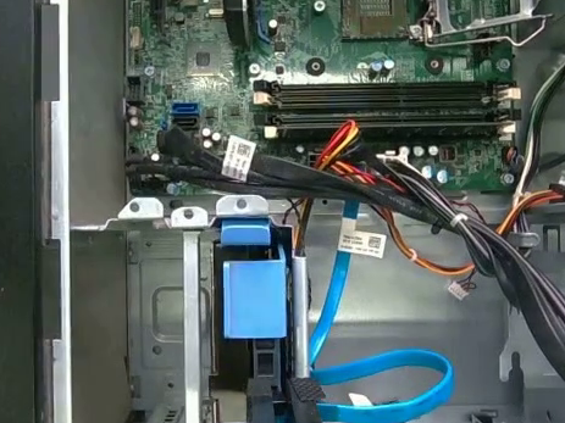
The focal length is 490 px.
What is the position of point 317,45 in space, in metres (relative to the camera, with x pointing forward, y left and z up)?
(0.309, -0.022, 0.105)

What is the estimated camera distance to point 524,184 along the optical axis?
0.300m

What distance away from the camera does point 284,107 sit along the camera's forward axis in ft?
0.977

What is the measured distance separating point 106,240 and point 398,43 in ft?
0.710

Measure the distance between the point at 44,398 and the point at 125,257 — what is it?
0.166 meters

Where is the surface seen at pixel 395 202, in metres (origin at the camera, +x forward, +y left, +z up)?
(0.250, -0.057, 0.004)

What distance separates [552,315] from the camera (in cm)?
21.0

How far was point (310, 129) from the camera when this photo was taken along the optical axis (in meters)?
0.292

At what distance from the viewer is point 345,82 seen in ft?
1.016

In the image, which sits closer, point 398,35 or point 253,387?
point 253,387

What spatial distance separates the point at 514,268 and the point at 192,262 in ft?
0.508

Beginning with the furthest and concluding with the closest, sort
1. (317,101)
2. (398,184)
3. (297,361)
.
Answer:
1. (317,101)
2. (398,184)
3. (297,361)

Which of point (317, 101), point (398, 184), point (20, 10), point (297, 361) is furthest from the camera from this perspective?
point (317, 101)

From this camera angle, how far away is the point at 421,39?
31.0 centimetres

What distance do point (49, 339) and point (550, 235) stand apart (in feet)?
0.843

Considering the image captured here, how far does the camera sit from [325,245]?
31.8 cm

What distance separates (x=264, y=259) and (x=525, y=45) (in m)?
0.255

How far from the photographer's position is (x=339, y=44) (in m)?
0.310

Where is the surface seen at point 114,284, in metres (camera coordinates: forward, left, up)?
(0.279, 0.099, -0.043)

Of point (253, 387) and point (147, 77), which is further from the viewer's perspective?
point (147, 77)

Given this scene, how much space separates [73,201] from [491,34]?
266mm

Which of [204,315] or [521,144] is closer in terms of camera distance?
[204,315]

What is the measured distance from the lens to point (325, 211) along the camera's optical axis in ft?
1.041
